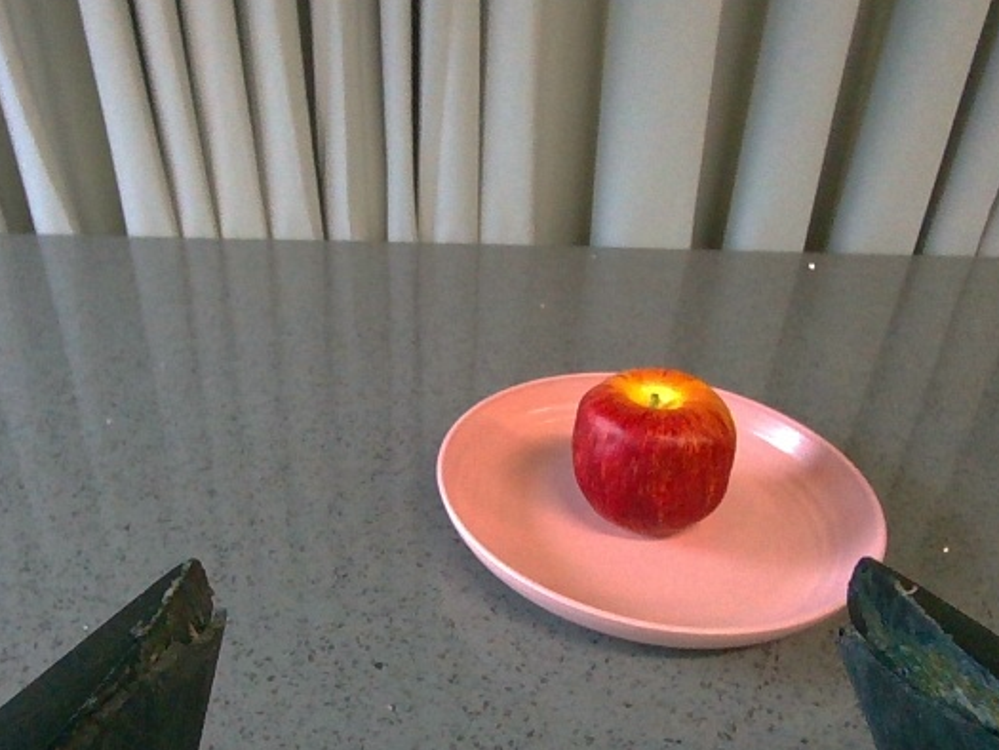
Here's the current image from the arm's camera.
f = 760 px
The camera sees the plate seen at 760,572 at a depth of 32.7 cm.
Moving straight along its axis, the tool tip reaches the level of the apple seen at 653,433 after 18.7 cm.
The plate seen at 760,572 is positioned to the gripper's right.
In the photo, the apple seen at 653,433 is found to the right of the gripper.
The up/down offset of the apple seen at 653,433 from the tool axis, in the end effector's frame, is 9.4 cm down.
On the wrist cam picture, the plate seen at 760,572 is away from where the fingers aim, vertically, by 15.5 cm down.
